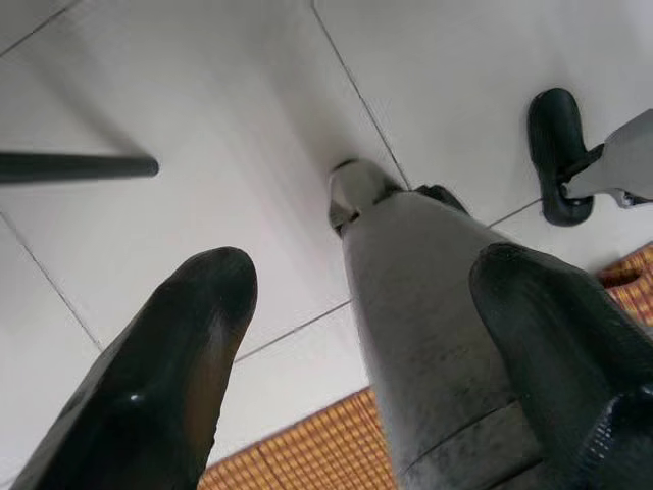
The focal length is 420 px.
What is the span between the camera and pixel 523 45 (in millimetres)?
546

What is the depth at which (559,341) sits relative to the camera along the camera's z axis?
0.220 ft

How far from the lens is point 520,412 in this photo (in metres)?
0.085

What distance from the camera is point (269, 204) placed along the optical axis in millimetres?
590

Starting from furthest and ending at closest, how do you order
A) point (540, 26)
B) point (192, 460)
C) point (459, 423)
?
point (540, 26)
point (459, 423)
point (192, 460)

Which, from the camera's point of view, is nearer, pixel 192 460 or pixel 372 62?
pixel 192 460

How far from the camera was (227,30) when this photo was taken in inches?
21.64

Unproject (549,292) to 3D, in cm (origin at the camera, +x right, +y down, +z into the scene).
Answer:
(3.8, 0.8, 7.2)

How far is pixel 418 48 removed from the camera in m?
0.548

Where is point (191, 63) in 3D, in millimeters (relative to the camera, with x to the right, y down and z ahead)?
(-187, -243, 558)

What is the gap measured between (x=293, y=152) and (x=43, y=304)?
45.7 cm

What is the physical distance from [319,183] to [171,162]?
0.210m

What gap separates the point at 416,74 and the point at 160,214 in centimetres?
40.7

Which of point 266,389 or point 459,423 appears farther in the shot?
point 266,389

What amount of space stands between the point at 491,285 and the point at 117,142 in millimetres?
611

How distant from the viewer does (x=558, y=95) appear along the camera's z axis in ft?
1.798

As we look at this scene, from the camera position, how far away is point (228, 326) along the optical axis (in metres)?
0.083

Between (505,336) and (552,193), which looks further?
(552,193)

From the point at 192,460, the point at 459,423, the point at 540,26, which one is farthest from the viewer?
the point at 540,26

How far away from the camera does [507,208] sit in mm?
576

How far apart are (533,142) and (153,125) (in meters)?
0.524

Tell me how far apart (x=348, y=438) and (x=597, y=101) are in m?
0.627

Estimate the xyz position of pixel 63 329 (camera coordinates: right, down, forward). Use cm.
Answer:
(-41.7, 13.3, 64.7)
